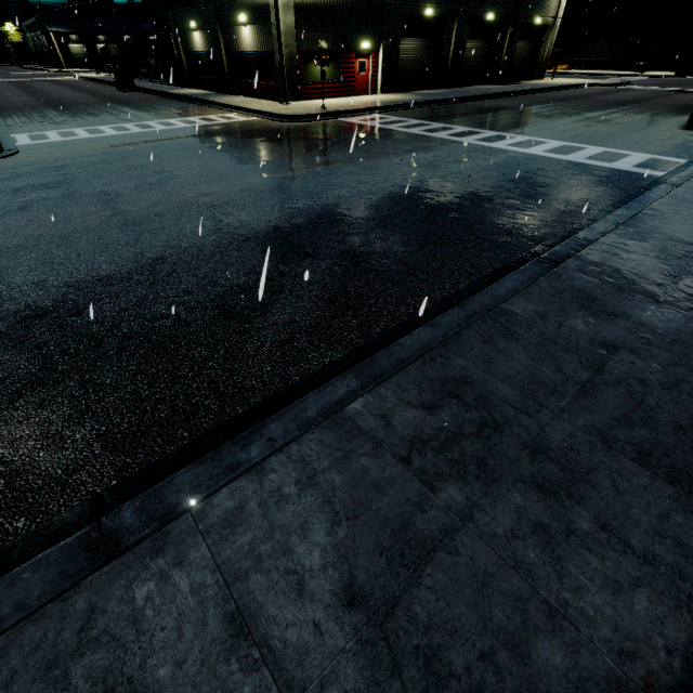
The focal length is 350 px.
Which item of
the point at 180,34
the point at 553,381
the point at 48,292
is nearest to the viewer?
the point at 553,381

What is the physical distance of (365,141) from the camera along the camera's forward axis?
13.6m

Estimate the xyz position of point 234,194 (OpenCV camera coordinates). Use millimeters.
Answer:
(-2772, -3763, 8570)

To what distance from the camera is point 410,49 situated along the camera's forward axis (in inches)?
1026

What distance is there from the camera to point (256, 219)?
729 centimetres

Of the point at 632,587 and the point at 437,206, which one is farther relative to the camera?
the point at 437,206

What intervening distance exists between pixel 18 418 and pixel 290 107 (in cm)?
2162

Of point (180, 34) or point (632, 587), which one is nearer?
point (632, 587)

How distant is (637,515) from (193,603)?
9.53 ft

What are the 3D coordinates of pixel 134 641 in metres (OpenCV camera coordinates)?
(-1.14, 1.59, 1.87)

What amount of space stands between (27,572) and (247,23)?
29536 millimetres

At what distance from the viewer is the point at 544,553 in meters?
2.18

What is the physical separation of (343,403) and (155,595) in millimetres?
1796

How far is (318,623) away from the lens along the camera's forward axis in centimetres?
192

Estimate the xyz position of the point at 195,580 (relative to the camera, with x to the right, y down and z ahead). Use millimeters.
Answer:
(-906, 1406, 2078)

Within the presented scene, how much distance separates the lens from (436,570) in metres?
2.12

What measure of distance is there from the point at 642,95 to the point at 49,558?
133 ft

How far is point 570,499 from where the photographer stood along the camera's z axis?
245 centimetres

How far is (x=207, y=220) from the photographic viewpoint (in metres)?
7.25

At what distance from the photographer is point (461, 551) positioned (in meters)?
2.20

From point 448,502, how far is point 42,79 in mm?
69306

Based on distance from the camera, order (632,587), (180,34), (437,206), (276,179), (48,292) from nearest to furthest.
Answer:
1. (632,587)
2. (48,292)
3. (437,206)
4. (276,179)
5. (180,34)

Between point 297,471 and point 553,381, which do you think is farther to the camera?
point 553,381
